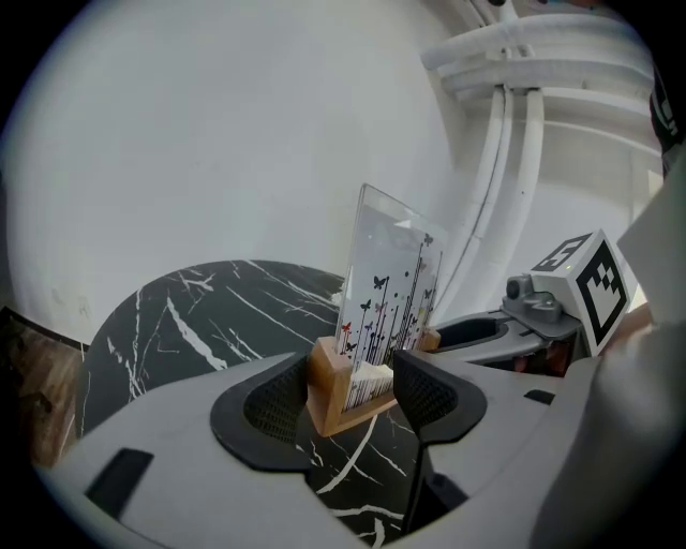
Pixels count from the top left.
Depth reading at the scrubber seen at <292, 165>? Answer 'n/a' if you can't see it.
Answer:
n/a
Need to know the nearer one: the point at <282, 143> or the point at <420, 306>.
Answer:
The point at <420, 306>, by the look of it.
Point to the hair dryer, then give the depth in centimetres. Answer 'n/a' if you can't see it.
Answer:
n/a
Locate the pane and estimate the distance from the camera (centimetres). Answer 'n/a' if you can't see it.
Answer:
<386, 290>, 8.3 centimeters
